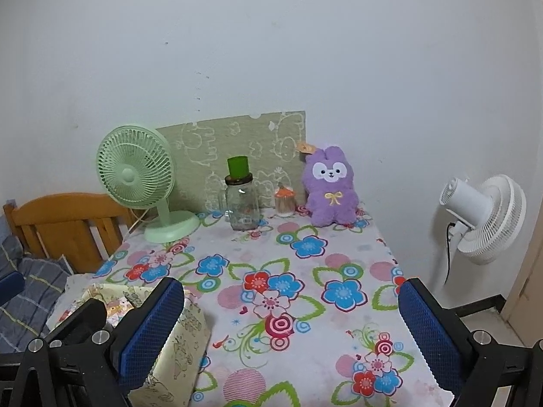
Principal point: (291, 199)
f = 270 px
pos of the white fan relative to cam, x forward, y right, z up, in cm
(62.5, 56.9, -3.9)
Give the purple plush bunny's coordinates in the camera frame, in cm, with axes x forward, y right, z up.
(67.5, 10.3, 4.9)
